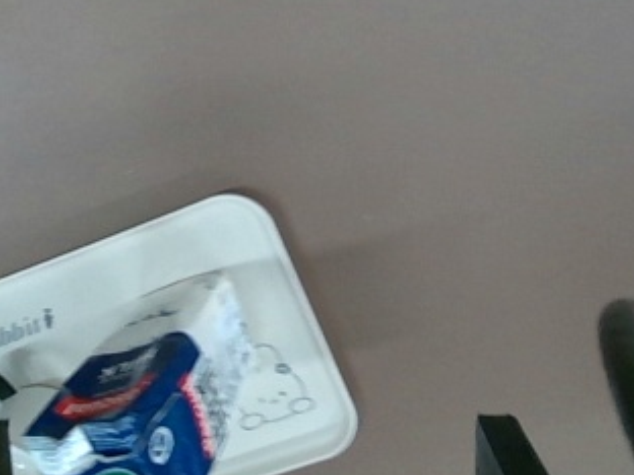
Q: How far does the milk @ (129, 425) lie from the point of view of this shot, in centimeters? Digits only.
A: 39.5
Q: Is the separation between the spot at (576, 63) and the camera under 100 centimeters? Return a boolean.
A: true
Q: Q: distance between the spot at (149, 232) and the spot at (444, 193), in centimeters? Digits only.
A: 21.3
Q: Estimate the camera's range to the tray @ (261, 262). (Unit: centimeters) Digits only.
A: 57.2
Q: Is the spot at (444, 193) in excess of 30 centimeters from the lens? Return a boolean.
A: true
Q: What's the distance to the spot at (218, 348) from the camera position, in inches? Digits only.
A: 20.2
